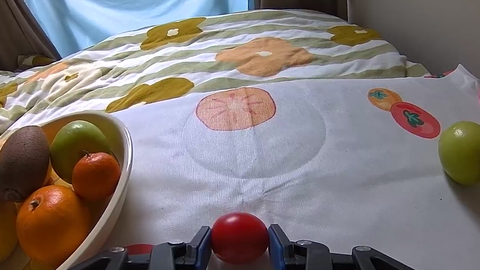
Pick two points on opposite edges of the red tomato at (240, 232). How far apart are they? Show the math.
True size ≈ 2.9 cm
Edge pixels: (240, 212), (240, 264)
Size in the image = 264 - 212 = 52 px
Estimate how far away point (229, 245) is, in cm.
13.7
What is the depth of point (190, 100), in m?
0.291
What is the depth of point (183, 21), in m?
1.024
